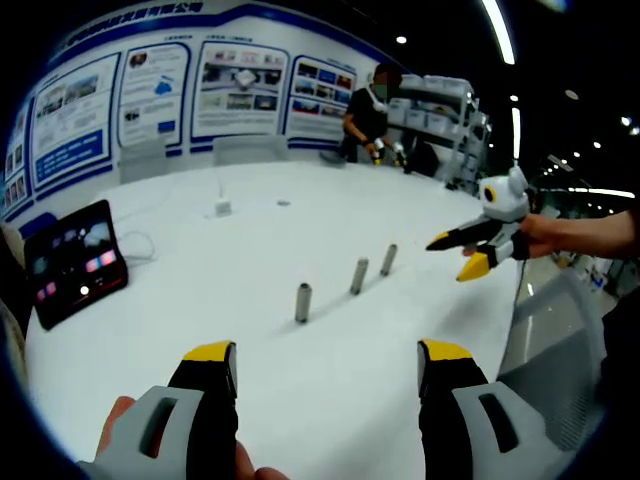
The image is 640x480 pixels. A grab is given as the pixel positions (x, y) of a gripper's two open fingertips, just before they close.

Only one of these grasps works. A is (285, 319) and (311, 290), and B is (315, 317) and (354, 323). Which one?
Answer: A

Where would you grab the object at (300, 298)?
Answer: [[291, 310], [312, 300]]

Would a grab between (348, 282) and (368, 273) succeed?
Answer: Yes

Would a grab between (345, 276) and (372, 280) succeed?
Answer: Yes

